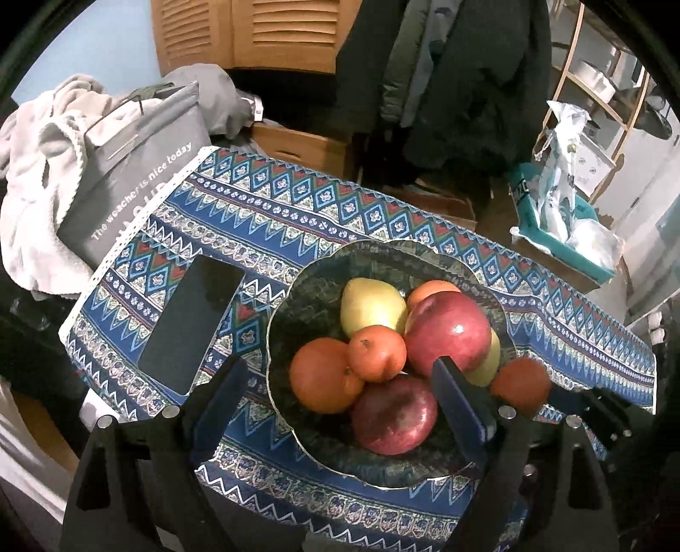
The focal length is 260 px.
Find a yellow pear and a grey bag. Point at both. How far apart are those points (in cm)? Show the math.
Yellow pear: pixel (369, 301), depth ≈ 23.3 cm
Grey bag: pixel (171, 125), depth ≈ 29.6 cm
Difference across the image ≈ 40.4 cm
Depth difference = 29.6 - 23.3 = 6.3 cm
Distance = √(difference across the image² + depth difference²) = √(40.4² + 6.3²) = 40.9 cm
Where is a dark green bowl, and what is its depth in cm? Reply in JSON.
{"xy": [308, 315], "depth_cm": 27.4}
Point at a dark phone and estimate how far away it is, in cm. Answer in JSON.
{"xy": [175, 347], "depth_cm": 23.0}
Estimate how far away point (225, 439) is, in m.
0.195
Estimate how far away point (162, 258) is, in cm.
28.2
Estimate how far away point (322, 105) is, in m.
0.659
